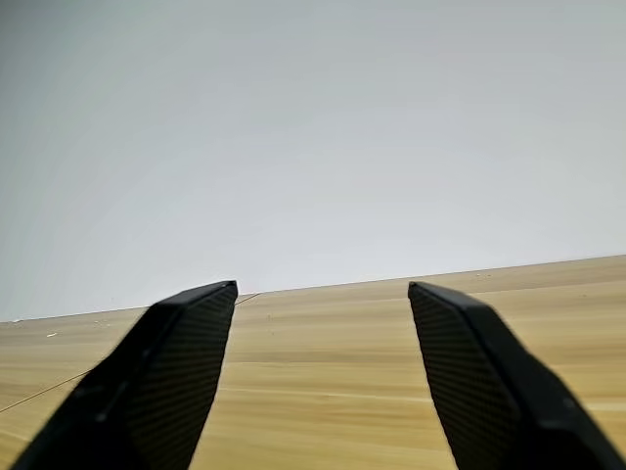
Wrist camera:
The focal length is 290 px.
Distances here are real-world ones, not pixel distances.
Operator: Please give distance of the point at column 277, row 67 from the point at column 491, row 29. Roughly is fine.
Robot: 36 centimetres
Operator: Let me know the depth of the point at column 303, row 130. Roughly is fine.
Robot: 56 centimetres
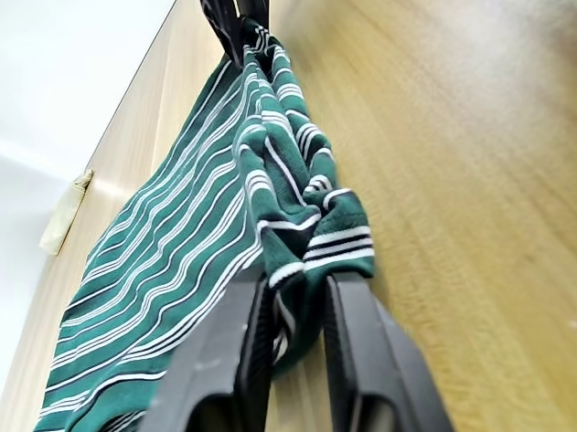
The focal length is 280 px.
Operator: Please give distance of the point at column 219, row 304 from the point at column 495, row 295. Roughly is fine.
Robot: 7 centimetres
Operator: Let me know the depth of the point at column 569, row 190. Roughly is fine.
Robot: 6 centimetres
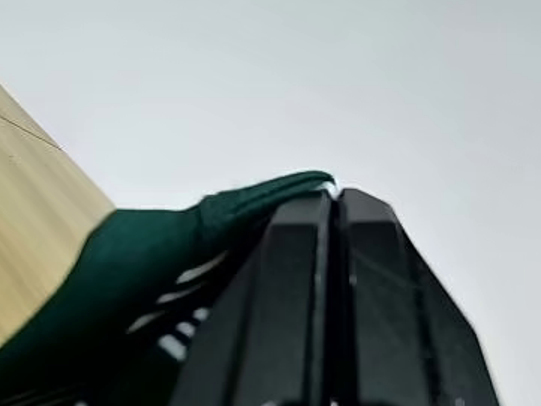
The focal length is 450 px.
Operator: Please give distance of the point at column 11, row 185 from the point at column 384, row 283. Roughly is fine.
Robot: 66 centimetres
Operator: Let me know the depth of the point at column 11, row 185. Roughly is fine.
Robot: 62 centimetres
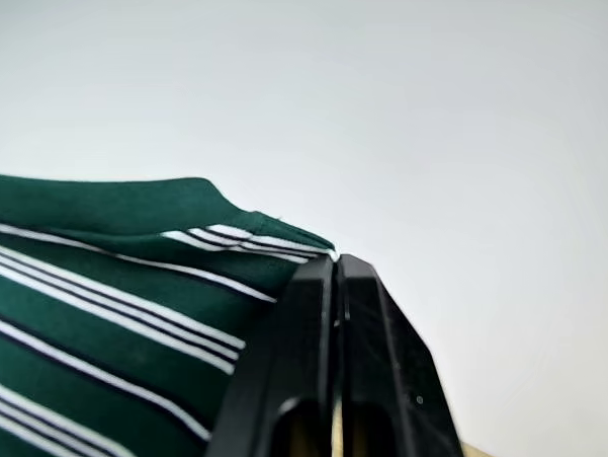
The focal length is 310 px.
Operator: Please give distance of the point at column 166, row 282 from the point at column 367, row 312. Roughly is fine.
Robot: 6 centimetres
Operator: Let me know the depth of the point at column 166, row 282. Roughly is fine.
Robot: 9 centimetres
